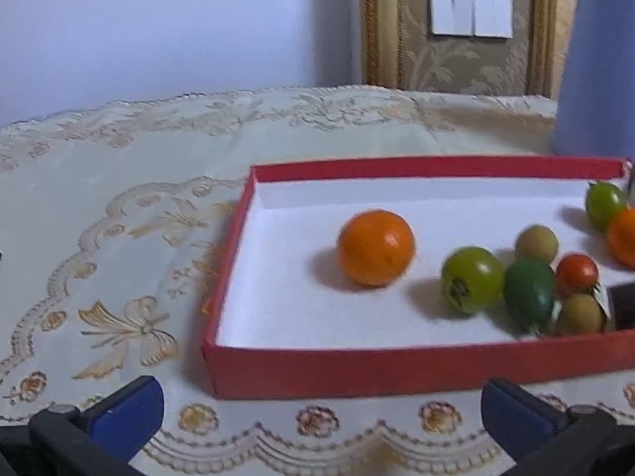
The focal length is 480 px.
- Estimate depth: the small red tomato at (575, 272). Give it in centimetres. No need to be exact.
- 24 cm from the camera.
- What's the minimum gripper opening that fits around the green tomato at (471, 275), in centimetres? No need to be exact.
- 3 cm, roughly.
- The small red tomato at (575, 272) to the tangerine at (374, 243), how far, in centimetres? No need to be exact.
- That's roughly 12 cm.
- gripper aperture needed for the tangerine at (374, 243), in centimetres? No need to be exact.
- Somewhere near 4 cm.
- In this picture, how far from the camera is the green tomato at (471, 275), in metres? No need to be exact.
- Close to 0.23 m.
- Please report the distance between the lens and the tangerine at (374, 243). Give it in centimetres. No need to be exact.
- 25 cm from the camera.
